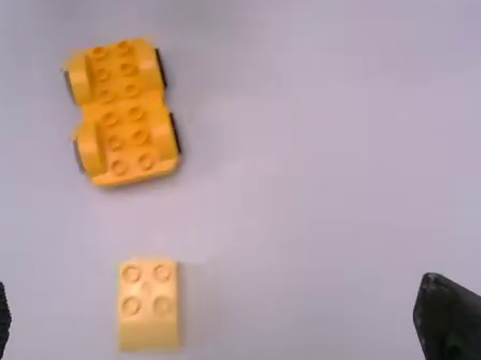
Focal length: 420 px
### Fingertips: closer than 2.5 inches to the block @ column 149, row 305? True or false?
false

